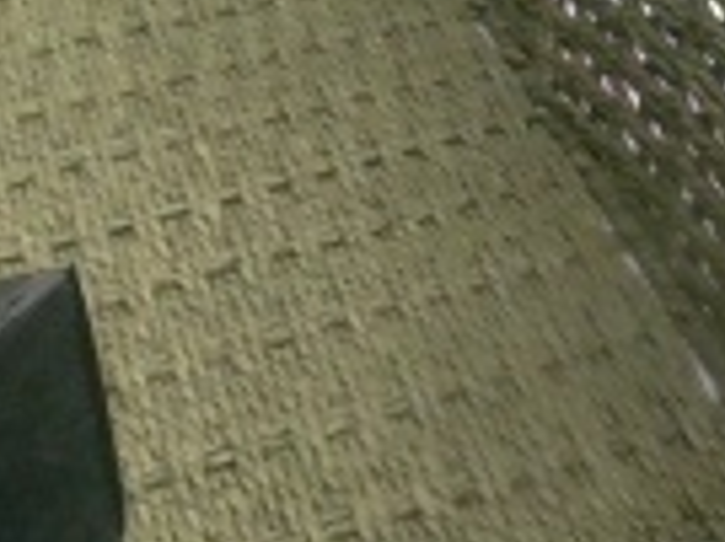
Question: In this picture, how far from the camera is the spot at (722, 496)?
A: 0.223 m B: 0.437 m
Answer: A

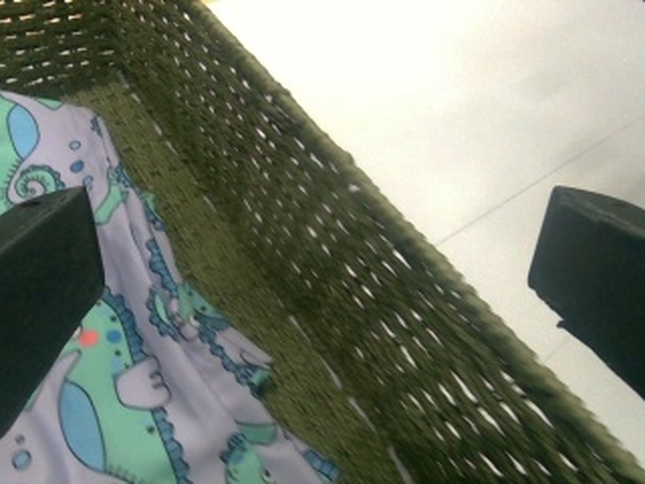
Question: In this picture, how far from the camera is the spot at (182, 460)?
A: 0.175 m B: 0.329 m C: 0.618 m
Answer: A

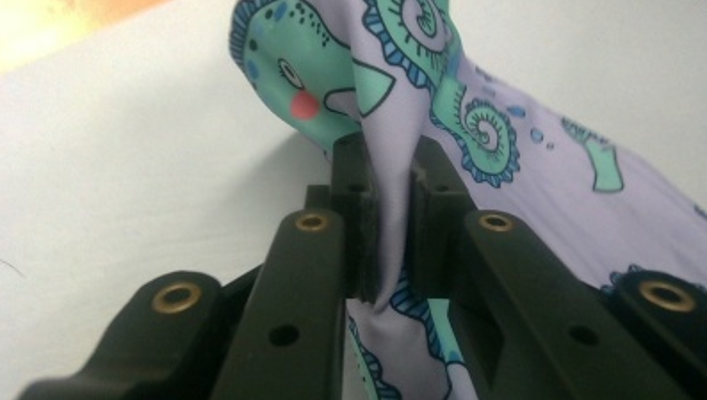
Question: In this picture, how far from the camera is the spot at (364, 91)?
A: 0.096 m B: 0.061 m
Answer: A

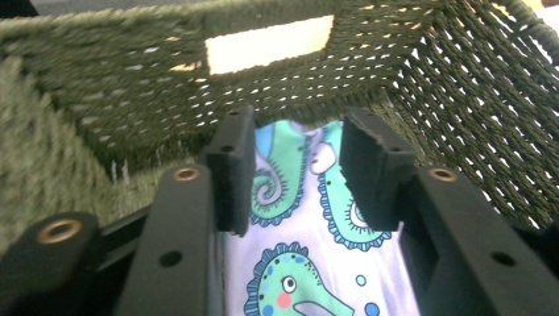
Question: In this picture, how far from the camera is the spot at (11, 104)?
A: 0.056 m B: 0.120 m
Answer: B

